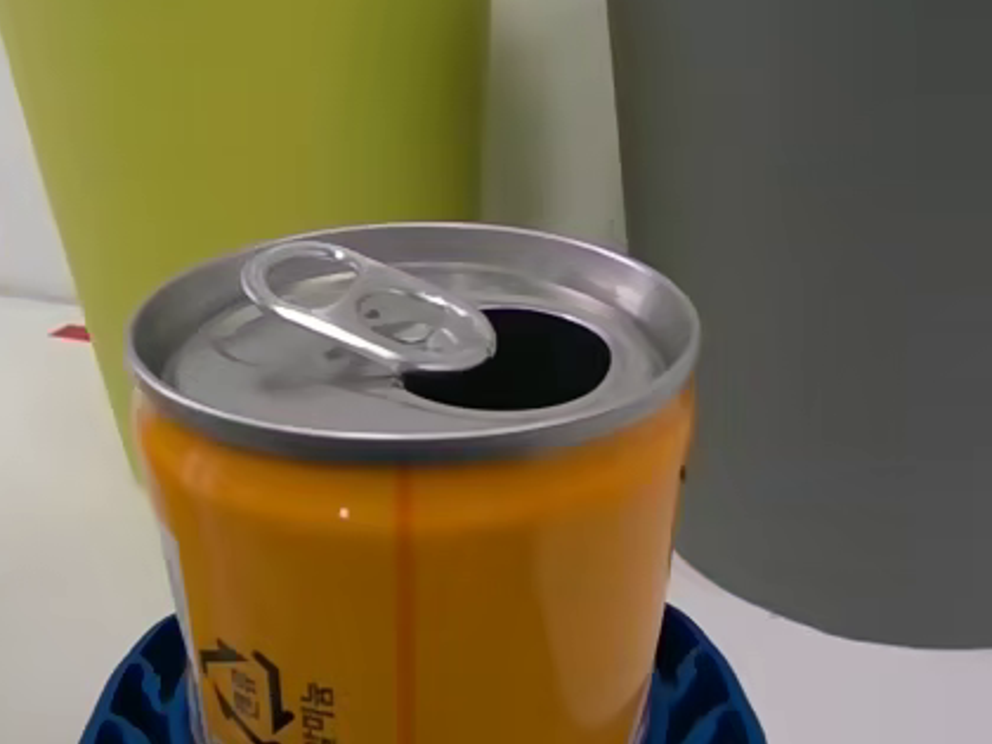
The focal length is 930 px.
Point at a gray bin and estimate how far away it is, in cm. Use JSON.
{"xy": [804, 201], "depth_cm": 24.4}
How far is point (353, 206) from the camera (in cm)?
32.1
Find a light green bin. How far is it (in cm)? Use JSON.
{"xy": [237, 86], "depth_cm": 29.4}
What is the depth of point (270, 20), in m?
0.28
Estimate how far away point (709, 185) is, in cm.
26.4
